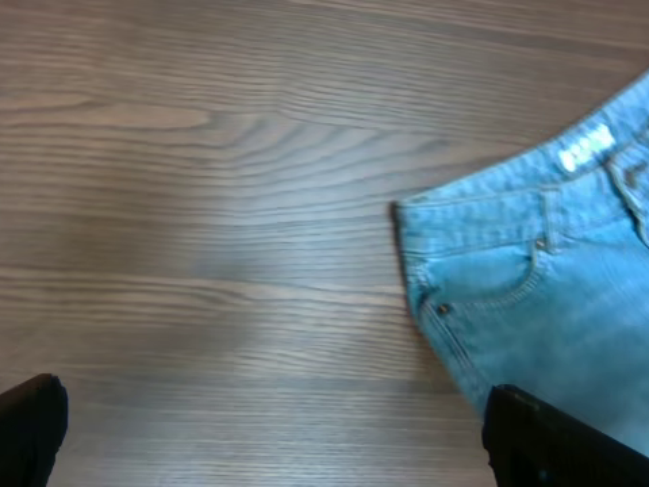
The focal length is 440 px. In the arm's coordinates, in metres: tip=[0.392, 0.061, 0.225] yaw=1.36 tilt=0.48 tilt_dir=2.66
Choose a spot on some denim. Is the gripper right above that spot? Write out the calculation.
Denim: at (555, 245)
Going straight down, the gripper lands at: (234, 290)
Gap right in the picture ~ 0.260 m
Gap up in the picture ~ 0.036 m
Picture right, in the arm's axes = (cos(yaw), sin(yaw)) = (cos(1.36), sin(1.36)) = (0.209, 0.978)
Picture up, in the arm's axes = (-sin(yaw), cos(yaw)) = (-0.978, 0.209)
Move = gap right * picture right + gap up * picture up = 0.260 * (0.209, 0.978) + 0.036 * (-0.978, 0.209) = (0.019, 0.262) m
Target = tip + move = (0.392, 0.061) + (0.019, 0.262) = (0.411, 0.323) m
Distance to move = sqrt(0.019**2 + 0.262**2) = 0.263 m
Lined up (within 0.02 m)? 0.263 >= 0.02, so no
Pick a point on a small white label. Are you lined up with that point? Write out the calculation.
Small white label: at (596, 142)
Going straight down, the gripper lands at: (234, 290)
Gap right in the picture ~ 0.298 m
Gap up in the picture ~ 0.122 m
Picture right, in the arm's axes = (cos(yaw), sin(yaw)) = (cos(1.36), sin(1.36)) = (0.209, 0.978)
Picture up, in the arm's axes = (-sin(yaw), cos(yaw)) = (-0.978, 0.209)
Move = gap right * picture right + gap up * picture up = 0.298 * (0.209, 0.978) + 0.122 * (-0.978, 0.209) = (-0.057, 0.317) m
Target = tip + move = (0.392, 0.061) + (-0.057, 0.317) = (0.335, 0.378) m
Distance to move = sqrt((-0.057)**2 + 0.317**2) = 0.322 m
Lined up (within 0.02 m)? 0.322 >= 0.02, so no
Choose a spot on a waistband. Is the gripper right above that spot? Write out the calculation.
Waistband: at (545, 191)
Going straight down, the gripper lands at: (234, 290)
Gap right in the picture ~ 0.251 m
Gap up in the picture ~ 0.080 m
Picture right, in the arm's axes = (cos(yaw), sin(yaw)) = (cos(1.36), sin(1.36)) = (0.209, 0.978)
Picture up, in the arm's axes = (-sin(yaw), cos(yaw)) = (-0.978, 0.209)
Move = gap right * picture right + gap up * picture up = 0.251 * (0.209, 0.978) + 0.080 * (-0.978, 0.209) = (-0.026, 0.262) m
Target = tip + move = (0.392, 0.061) + (-0.026, 0.262) = (0.366, 0.323) m
Distance to move = sqrt((-0.026)**2 + 0.262**2) = 0.263 m
Lined up (within 0.02 m)? 0.263 >= 0.02, so no
